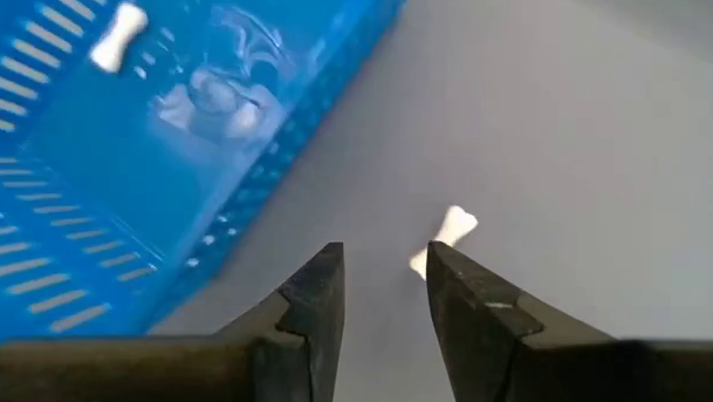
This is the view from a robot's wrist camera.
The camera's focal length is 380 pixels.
How far is the blue tray at <120, 163> to the grey table at <587, 141>?
[A] 15.9 cm
[B] 1.6 cm
[C] 3.4 cm
[D] 7.3 cm
[A]
Can you estimate how far point <433, 223> is from point <607, 24>?
[A] 4.6 cm
[B] 8.5 cm
[B]
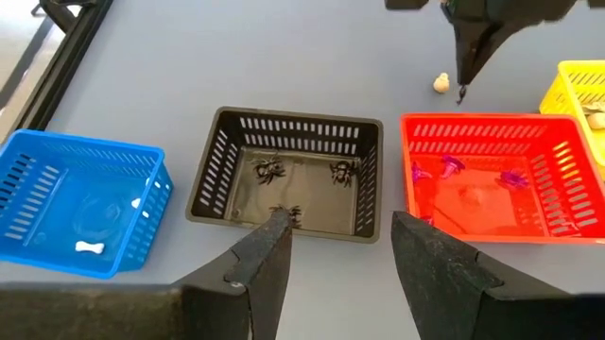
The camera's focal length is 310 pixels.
How far is the black tray at <283, 175> to the blue tray at <80, 204>?
[A] 20.8 cm
[B] 37.2 cm
[A]
Can you estimate how far the red tray at <492, 179> is from point <445, 34>?
[A] 20.4 cm
[B] 11.3 cm
[A]
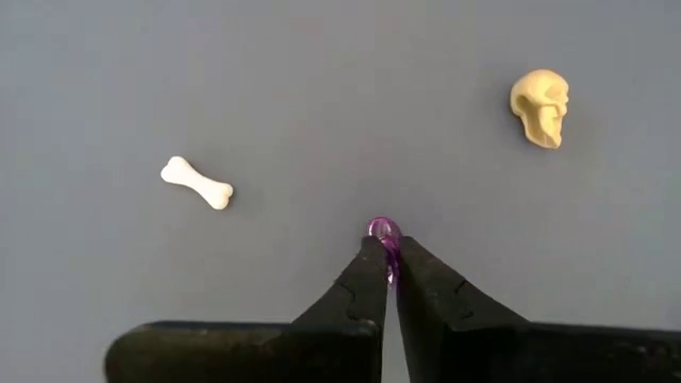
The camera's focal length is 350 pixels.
How far is point <85, 180> to the bone at <197, 183>?
[A] 6.6 cm
[B] 4.5 cm
[B]
Can you estimate how far point <500, 48> is from point <188, 312>?
[A] 54.1 cm
[B] 14.9 cm
[C] 28.4 cm
[B]
